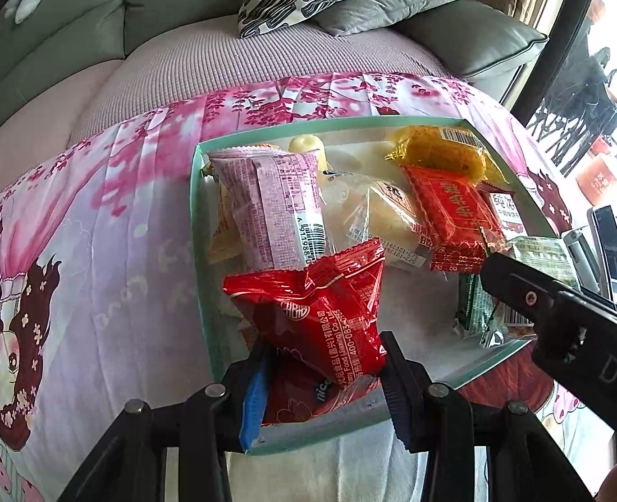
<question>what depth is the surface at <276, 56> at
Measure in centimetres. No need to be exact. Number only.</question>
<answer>37</answer>
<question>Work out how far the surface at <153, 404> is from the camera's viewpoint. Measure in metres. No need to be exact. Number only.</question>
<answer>0.14</answer>
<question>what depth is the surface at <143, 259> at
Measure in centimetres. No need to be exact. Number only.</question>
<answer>19</answer>
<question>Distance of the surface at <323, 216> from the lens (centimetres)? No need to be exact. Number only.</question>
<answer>15</answer>
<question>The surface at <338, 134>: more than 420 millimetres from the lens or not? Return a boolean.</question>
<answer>false</answer>
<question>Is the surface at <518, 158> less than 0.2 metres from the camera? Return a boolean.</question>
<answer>false</answer>
